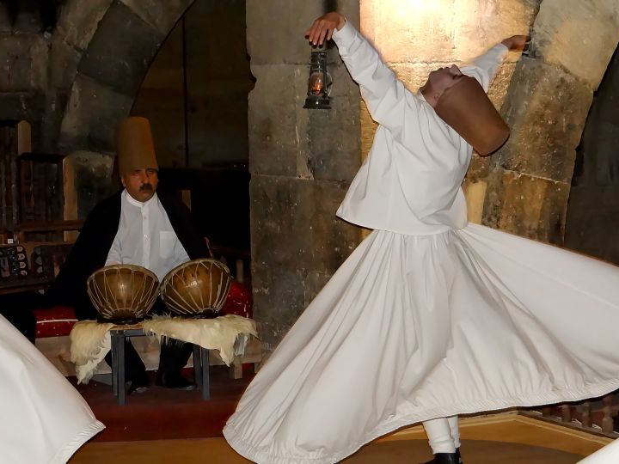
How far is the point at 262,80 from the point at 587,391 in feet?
9.24

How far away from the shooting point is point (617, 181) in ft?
36.5

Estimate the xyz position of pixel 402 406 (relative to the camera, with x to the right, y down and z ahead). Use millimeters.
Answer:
(353, 662, 4646)

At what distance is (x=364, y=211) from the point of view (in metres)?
5.01

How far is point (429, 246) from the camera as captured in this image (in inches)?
195

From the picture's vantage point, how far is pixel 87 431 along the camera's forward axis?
15.1 ft

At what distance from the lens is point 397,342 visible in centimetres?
475

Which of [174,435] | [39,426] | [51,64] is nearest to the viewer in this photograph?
[39,426]

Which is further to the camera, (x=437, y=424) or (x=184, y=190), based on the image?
(x=184, y=190)

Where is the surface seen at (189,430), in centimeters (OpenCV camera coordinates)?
(-59, 98, 608)

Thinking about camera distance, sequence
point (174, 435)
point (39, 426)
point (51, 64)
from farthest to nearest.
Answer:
point (51, 64) > point (174, 435) > point (39, 426)

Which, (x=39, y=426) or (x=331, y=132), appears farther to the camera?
(x=331, y=132)

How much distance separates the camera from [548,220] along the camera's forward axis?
21.6 feet

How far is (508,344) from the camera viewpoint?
15.6 ft

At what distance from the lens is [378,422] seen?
4628 millimetres

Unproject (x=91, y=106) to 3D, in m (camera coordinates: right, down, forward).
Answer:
(-1.91, -1.10, 10.82)

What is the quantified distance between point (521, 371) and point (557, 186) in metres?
2.06

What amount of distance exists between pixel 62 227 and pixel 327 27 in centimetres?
435

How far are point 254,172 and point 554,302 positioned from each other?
247cm

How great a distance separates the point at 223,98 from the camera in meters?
12.3

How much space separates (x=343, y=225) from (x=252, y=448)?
1879 millimetres

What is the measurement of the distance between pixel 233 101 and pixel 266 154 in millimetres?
5524

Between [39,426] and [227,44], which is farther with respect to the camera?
[227,44]
